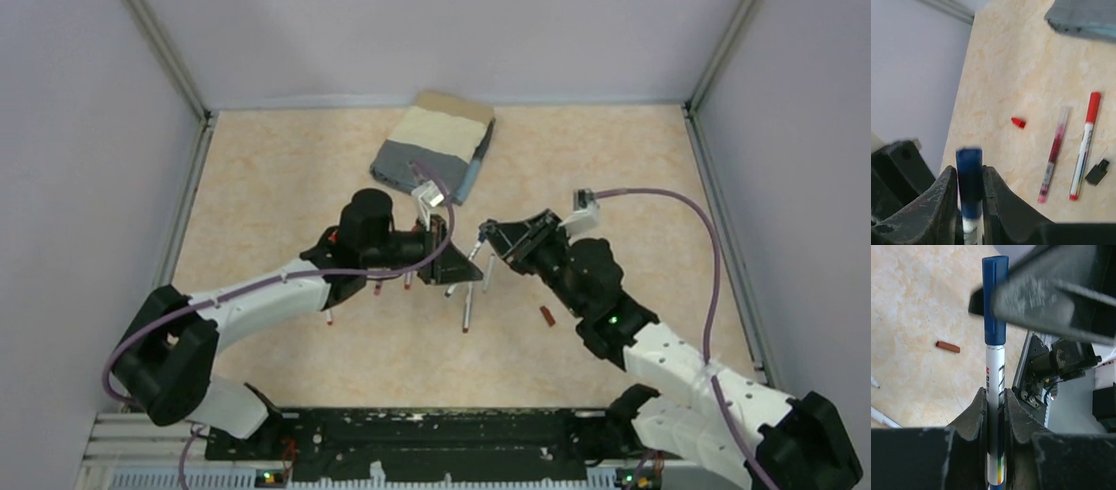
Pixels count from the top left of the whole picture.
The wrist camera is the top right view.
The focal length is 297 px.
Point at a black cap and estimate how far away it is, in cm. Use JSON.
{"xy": [1097, 172], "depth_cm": 34.2}
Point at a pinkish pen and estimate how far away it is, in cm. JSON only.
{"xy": [1054, 154], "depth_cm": 41.9}
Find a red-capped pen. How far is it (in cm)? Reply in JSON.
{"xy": [1083, 145], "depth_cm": 37.2}
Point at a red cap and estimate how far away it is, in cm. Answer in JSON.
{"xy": [1018, 122], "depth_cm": 50.8}
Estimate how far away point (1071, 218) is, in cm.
37.0
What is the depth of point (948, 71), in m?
0.893
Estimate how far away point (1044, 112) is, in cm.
47.4
